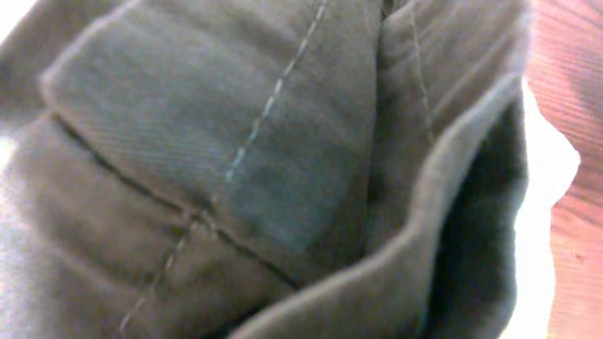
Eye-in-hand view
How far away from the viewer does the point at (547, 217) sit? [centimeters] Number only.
25.2
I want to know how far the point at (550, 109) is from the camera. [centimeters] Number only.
27.2
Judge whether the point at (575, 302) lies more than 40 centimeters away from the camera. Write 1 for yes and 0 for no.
0
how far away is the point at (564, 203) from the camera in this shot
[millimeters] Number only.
259
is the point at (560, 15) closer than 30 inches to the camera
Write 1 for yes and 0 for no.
1
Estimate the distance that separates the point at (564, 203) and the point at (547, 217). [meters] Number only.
0.024
